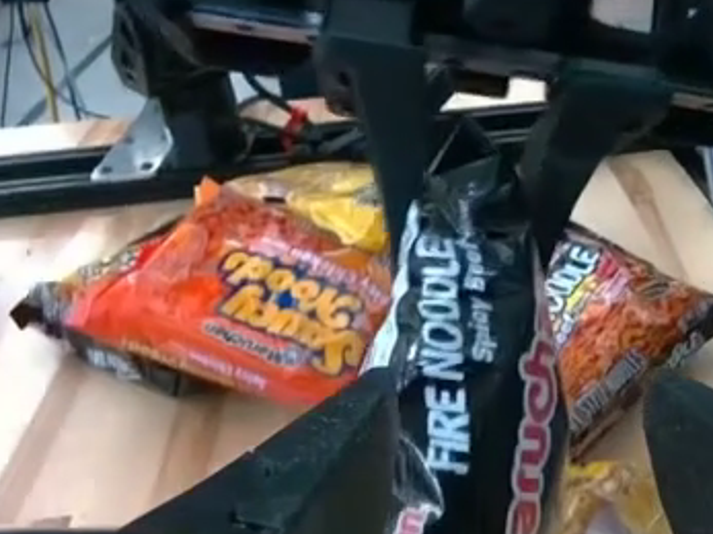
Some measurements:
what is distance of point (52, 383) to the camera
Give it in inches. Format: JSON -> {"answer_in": 15.1}
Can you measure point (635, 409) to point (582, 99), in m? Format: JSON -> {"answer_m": 0.186}
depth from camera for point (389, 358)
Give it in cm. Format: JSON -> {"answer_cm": 14.8}
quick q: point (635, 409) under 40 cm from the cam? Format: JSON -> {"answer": true}
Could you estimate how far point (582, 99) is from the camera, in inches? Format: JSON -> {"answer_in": 6.4}
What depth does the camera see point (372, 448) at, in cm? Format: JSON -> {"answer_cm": 8.5}
